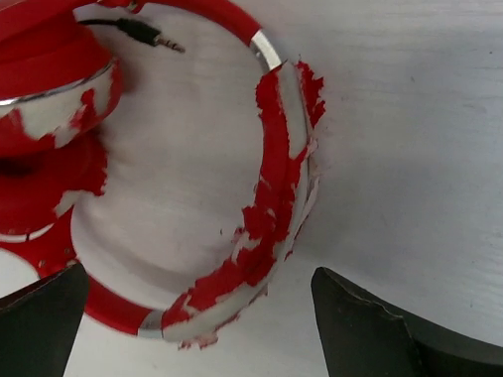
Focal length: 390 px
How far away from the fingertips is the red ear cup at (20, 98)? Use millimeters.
about 92 mm

